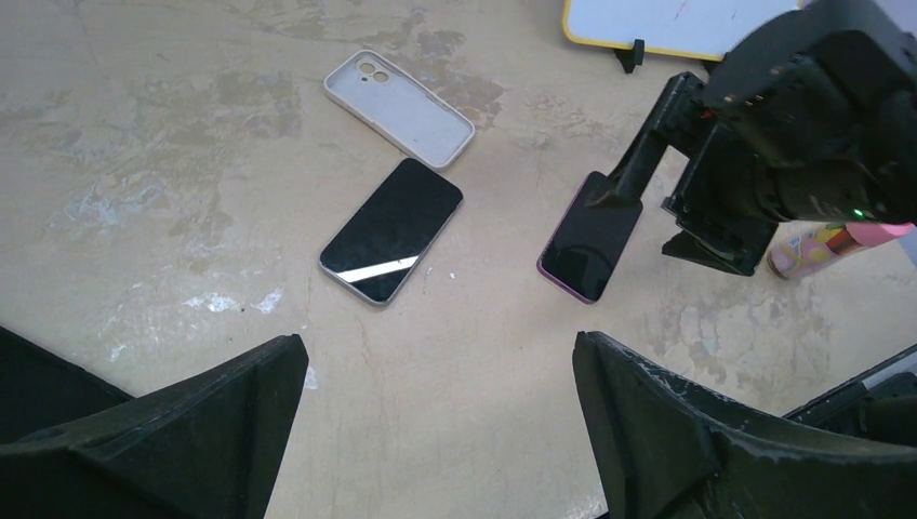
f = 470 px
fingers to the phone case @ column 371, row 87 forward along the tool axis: 38 centimetres
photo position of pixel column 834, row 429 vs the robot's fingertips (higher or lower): lower
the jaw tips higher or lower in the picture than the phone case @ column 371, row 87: lower
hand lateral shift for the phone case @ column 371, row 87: left: 9 centimetres
